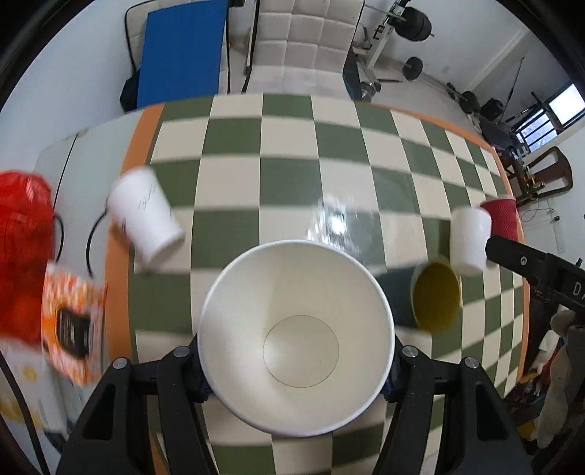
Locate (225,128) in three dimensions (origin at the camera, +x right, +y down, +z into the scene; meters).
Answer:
(-0.098, -0.171, 0.278)

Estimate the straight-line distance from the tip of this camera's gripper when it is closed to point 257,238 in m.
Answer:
0.138

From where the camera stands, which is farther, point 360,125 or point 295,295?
point 360,125

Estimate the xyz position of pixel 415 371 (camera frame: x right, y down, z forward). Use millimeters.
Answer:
(43, 44, 62)

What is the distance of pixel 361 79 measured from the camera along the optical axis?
4.628 ft

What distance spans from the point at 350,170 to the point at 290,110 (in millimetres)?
134

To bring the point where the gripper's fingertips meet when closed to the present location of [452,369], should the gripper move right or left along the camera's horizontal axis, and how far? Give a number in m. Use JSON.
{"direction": "right", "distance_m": 0.063}

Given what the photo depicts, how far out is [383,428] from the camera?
226 mm

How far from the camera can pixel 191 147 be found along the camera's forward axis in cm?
26.3

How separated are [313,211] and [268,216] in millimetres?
56

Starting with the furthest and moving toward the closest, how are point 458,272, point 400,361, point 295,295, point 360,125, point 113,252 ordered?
point 360,125
point 458,272
point 113,252
point 295,295
point 400,361

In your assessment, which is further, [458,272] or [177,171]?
[458,272]

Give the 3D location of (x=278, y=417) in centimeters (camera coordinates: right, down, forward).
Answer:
(-0.6, 6.5, 6.8)

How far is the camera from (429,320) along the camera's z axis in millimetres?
185

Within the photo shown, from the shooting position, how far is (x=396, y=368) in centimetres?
7.2

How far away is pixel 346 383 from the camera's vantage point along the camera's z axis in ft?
0.279

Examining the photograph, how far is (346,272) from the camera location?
0.293 feet

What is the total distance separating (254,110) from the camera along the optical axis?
0.292 m

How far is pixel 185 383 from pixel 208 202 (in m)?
0.225

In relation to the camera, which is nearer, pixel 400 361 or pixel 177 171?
pixel 400 361

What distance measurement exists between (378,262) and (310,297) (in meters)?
0.200

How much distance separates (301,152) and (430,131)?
1.008ft

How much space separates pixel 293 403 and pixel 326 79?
3.394ft

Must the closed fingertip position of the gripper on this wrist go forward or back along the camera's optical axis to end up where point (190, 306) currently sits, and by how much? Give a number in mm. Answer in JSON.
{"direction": "forward", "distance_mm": 95}

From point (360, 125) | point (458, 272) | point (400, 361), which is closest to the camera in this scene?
point (400, 361)

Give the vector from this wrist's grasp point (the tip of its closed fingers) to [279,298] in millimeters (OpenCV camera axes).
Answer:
(-7, -12, -31)

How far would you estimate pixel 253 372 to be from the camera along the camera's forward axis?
0.291 ft
